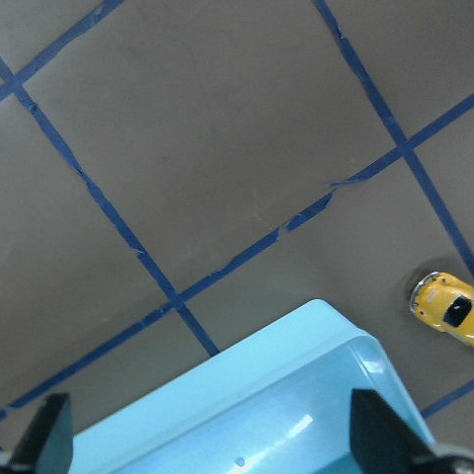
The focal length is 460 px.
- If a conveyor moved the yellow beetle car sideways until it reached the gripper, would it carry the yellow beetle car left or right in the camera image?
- Left
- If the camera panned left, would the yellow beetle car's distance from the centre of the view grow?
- Yes
